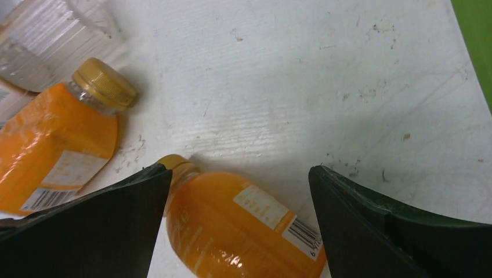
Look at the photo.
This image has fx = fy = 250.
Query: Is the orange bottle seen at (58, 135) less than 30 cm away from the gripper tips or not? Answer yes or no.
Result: yes
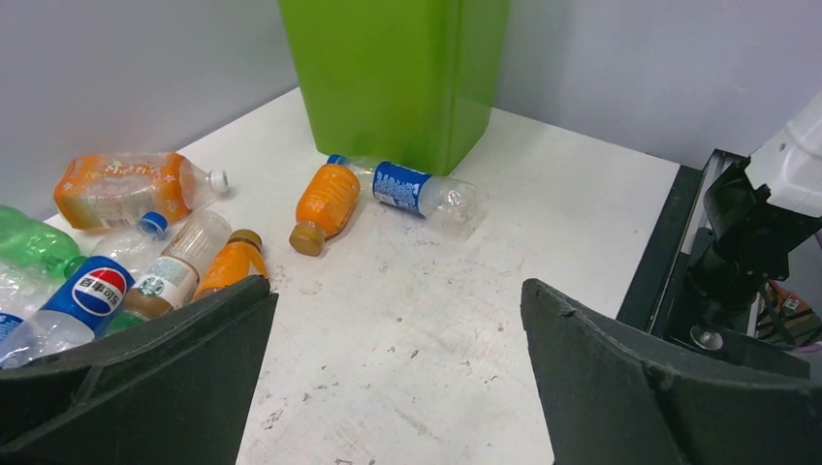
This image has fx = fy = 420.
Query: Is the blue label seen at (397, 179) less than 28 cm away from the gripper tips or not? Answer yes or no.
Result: no
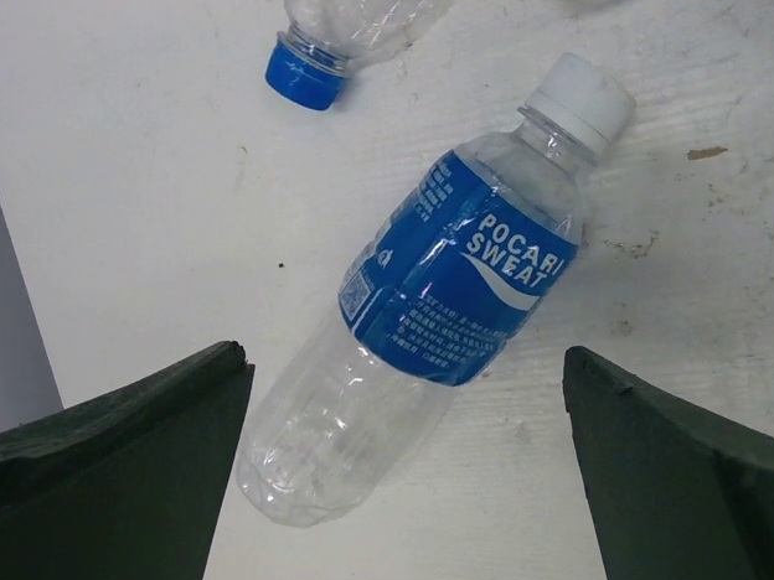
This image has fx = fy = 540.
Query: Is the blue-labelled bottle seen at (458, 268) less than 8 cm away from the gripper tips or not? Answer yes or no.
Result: yes
